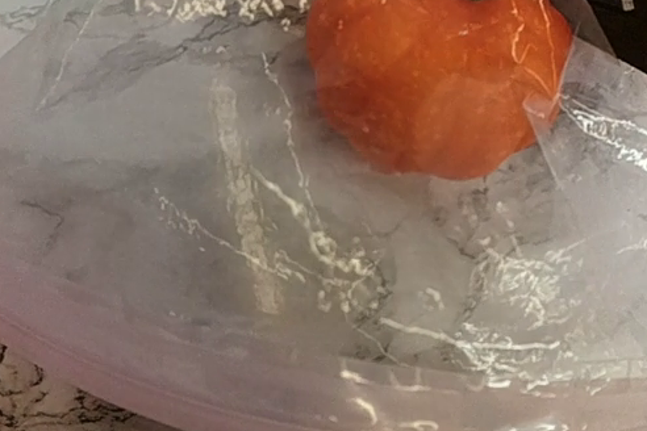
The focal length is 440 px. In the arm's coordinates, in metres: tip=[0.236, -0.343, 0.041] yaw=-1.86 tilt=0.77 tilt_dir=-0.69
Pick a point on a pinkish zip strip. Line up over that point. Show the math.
Pinkish zip strip: at (339, 410)
Going straight down, the gripper lands at: (343, 384)
Offset right in the picture ~ -0.002 m
Offset up in the picture ~ -0.009 m
Picture right, in the arm's axes = (cos(yaw), sin(yaw)) = (cos(-1.86), sin(-1.86)) = (-0.285, -0.958)
Picture up, in the arm's axes = (-sin(yaw), cos(yaw)) = (0.958, -0.285)
Move = offset right * picture right + offset up * picture up = -0.002 * (-0.285, -0.958) + (-0.009) * (0.958, -0.285) = (-0.008, 0.004) m
New position = tip + move = (0.236, -0.343) + (-0.008, 0.004) = (0.228, -0.339) m
Length of the move = sqrt((-0.008)**2 + 0.004**2) = 0.009 m
Lined up to begin with (within 0.02 m)? 0.009 < 0.02, so yes
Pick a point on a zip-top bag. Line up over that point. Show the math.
Zip-top bag: at (274, 246)
Going straight down, the gripper lands at: (343, 384)
Offset right in the picture ~ -0.021 m
Offset up in the picture ~ 0.041 m
Picture right, in the arm's axes = (cos(yaw), sin(yaw)) = (cos(-1.86), sin(-1.86)) = (-0.285, -0.958)
Picture up, in the arm's axes = (-sin(yaw), cos(yaw)) = (0.958, -0.285)
Move = offset right * picture right + offset up * picture up = -0.021 * (-0.285, -0.958) + 0.041 * (0.958, -0.285) = (0.045, 0.008) m
New position = tip + move = (0.236, -0.343) + (0.045, 0.008) = (0.281, -0.335) m
Length of the move = sqrt(0.045**2 + 0.008**2) = 0.046 m
Lined up to begin with (within 0.02 m)? 0.046 >= 0.02, so no
